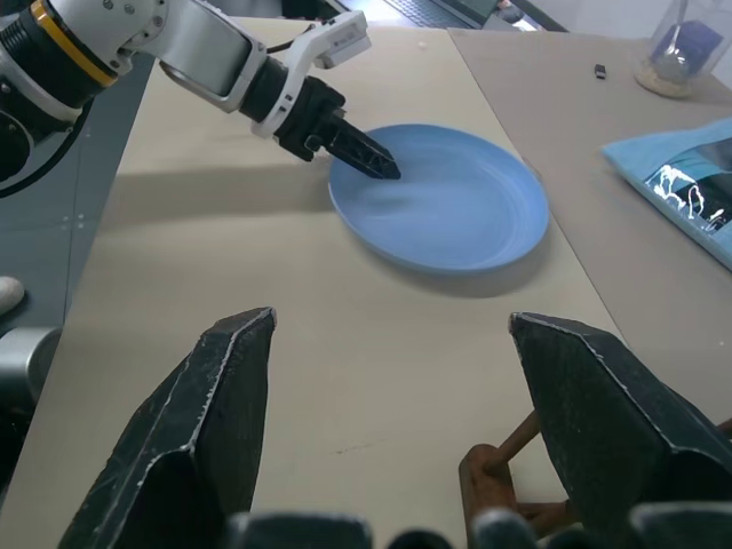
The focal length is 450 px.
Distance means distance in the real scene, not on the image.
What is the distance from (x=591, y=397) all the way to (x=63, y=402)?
303mm

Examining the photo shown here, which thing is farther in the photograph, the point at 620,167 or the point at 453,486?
the point at 620,167

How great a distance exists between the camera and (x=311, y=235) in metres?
0.381

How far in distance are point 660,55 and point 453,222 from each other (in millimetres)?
449

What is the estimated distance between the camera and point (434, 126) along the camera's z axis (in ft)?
1.500

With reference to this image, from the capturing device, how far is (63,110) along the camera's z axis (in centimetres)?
30.9

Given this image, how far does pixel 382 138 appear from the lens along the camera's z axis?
0.447 metres

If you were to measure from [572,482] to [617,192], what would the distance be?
48.6cm

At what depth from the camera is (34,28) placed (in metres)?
0.276

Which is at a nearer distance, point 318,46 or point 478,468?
point 478,468

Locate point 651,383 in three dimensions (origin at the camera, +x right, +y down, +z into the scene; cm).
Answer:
(4.4, 1.6, 6.6)

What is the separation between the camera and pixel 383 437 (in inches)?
10.93

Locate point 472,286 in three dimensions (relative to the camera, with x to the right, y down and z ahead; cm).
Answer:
(9.3, 1.0, 36.2)

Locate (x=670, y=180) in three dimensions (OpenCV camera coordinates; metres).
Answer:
(0.309, -0.093, 0.438)

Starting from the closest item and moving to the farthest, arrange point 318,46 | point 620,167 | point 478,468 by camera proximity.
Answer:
point 478,468
point 318,46
point 620,167

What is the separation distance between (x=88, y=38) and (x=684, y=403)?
1.158ft

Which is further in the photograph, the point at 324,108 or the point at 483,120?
the point at 483,120

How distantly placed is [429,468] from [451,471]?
13 millimetres

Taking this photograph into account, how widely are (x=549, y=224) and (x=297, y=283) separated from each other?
0.829ft

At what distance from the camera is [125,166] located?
1.367ft

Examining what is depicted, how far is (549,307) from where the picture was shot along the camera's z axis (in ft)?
1.171

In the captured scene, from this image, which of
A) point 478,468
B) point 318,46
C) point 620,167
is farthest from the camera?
point 620,167

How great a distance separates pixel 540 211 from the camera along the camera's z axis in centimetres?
40.0
